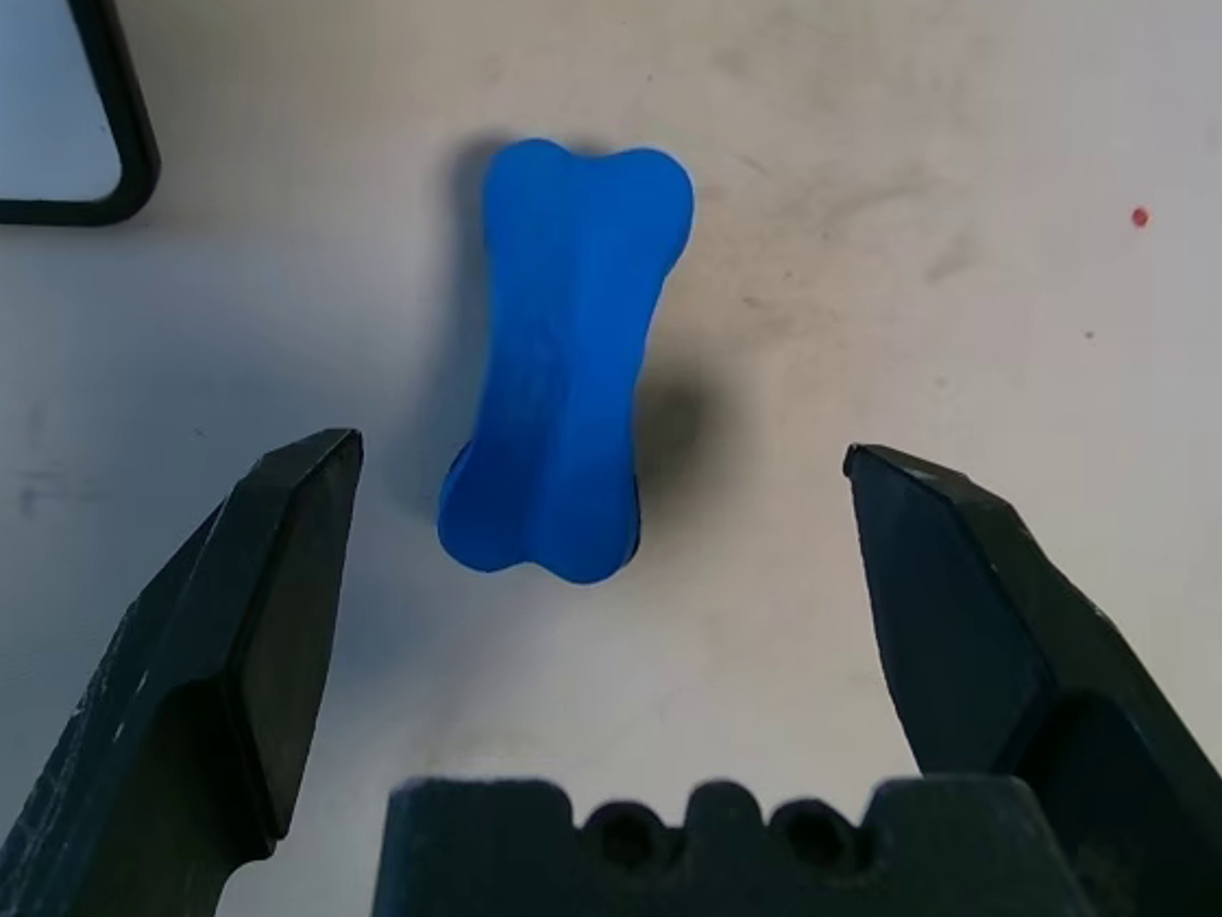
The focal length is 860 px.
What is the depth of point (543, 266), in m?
0.134
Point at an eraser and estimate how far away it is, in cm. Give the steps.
Pixel: (567, 388)
Edges: (537, 564), (594, 156)
Span in the image = √((594 - 537)² + (564 - 156)²) = 412 px
Real span ≈ 6.4 cm
Distance = focal length · real span / span in the image = 860 · 6.4 / 412 = 13.4 cm
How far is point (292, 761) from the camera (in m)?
0.084
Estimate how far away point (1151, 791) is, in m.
0.069
